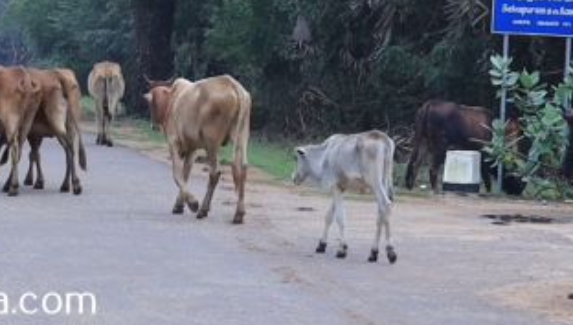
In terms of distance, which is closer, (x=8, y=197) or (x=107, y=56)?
(x=8, y=197)

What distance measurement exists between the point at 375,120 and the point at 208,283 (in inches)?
841

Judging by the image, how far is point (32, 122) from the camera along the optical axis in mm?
17517

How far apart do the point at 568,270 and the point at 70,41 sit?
41581 mm

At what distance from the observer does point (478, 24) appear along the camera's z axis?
1027 inches

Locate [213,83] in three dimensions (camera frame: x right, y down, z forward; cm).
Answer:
(-75, -81, 1513)

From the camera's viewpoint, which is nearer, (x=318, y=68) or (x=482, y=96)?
(x=482, y=96)

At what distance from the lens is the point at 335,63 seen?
109ft

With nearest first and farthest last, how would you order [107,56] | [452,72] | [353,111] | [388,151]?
1. [388,151]
2. [452,72]
3. [353,111]
4. [107,56]

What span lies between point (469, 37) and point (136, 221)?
12.8 meters

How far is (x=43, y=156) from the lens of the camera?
2400 cm

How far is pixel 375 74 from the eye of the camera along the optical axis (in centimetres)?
3018

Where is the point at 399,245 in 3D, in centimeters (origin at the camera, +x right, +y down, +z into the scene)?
(104, 76, 1368)

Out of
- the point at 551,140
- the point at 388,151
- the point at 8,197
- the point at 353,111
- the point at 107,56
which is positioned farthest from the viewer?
the point at 107,56

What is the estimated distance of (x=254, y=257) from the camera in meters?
12.2

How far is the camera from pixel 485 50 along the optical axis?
84.7ft

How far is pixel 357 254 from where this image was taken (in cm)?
1281

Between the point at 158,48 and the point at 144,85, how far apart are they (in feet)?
3.56

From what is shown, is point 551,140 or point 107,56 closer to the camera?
point 551,140

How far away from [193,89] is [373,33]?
50.2ft

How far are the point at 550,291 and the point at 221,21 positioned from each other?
28.1 m

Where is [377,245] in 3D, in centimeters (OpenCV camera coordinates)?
(75, 69, 1229)

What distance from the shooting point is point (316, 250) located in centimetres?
1279
